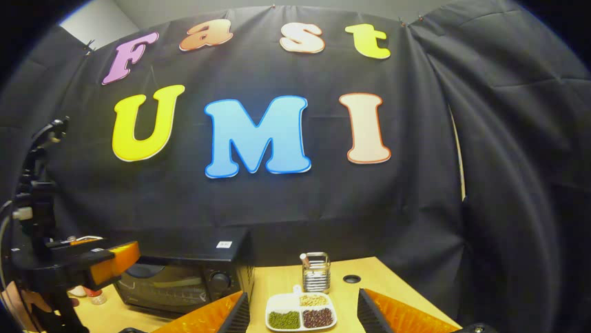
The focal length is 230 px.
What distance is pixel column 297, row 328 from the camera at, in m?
Approx. 0.316 metres
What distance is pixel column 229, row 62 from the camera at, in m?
Approx. 0.748 metres
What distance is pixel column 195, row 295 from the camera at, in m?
Approx. 0.330 metres
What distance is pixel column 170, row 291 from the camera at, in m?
Approx. 0.326 metres
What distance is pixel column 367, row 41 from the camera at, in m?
Approx. 0.840 metres
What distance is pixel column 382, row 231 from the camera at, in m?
Approx. 0.721 metres
